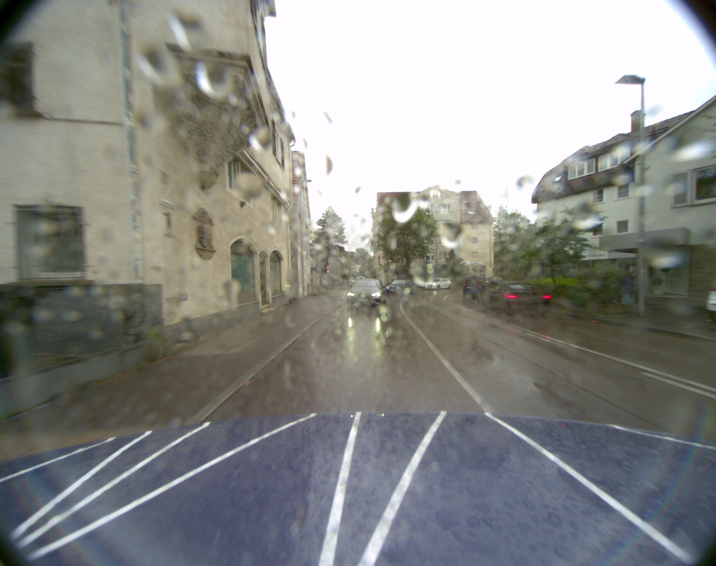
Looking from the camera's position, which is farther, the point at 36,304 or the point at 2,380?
the point at 36,304

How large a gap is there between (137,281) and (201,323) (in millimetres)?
1750

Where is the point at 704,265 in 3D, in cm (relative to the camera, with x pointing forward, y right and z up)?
(1008, 1383, 81)

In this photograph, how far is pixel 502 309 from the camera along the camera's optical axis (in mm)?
10223

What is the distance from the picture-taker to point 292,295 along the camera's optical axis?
46.4 feet

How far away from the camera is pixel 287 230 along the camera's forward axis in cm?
1401

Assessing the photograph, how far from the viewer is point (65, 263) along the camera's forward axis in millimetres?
4337

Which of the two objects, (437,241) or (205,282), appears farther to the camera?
(437,241)

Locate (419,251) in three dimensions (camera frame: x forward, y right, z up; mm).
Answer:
(36515, 8737, 4932)

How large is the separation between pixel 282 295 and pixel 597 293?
13.4 metres

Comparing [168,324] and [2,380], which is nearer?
[2,380]

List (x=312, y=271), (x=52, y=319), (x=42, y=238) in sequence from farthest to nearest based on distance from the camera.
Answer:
1. (x=312, y=271)
2. (x=42, y=238)
3. (x=52, y=319)

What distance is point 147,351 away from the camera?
424cm

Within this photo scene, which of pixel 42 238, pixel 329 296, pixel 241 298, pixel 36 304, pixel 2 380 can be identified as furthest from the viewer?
pixel 329 296

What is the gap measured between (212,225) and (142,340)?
3.18m

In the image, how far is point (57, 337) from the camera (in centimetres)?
428

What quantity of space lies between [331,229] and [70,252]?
52.4 metres

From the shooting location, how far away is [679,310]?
9.77 meters

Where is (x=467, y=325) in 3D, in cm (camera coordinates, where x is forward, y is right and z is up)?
(829, 356, -132)

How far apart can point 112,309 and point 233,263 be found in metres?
3.87

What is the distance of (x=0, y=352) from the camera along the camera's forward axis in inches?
113

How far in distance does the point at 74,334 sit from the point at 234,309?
381cm

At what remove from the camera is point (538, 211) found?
2482 cm
